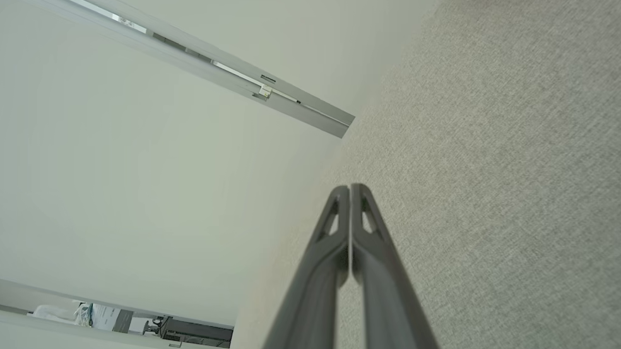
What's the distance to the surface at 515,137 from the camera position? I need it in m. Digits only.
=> 0.174
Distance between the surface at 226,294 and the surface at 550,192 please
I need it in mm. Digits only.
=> 1270
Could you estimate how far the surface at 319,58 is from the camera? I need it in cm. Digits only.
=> 72.5
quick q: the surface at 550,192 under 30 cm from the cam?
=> yes
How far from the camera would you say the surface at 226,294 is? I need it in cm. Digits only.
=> 124.6
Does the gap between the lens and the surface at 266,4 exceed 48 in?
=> no
